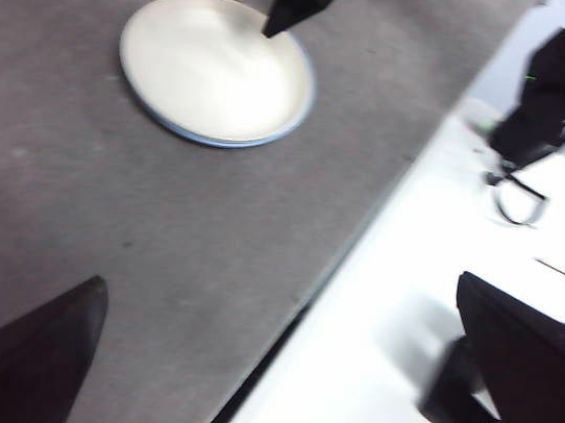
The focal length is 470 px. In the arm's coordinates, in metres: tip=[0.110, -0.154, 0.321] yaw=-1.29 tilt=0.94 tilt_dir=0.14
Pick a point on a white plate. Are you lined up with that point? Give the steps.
White plate: at (216, 69)
Spot straight below the gripper: (217, 414)
Gap right in the picture: about -0.028 m
Gap up in the picture: about 0.348 m
Picture right, in the arm's axes = (cos(yaw), sin(yaw)) = (cos(-1.29), sin(-1.29)) = (0.277, -0.961)
Picture up, in the arm's axes = (-sin(yaw), cos(yaw)) = (0.961, 0.277)
Move = gap right * picture right + gap up * picture up = -0.028 * (0.277, -0.961) + 0.348 * (0.961, 0.277) = (0.327, 0.123) m
Target = tip + move = (0.110, -0.154) + (0.327, 0.123) = (0.437, -0.031) m
Distance to move = sqrt(0.327^2 + 0.123^2) = 0.349 m
Lined up (within 0.02 m)? 0.349 >= 0.02, so no
